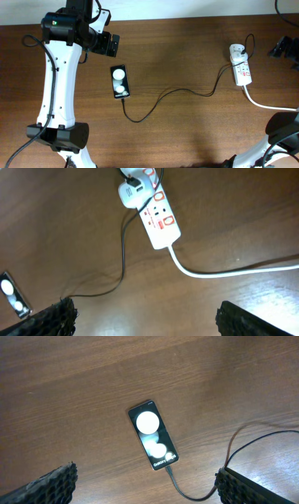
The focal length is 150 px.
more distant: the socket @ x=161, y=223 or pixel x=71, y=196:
pixel x=71, y=196
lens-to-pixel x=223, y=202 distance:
12 inches
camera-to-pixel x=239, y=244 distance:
12 inches
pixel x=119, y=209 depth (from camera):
15 inches
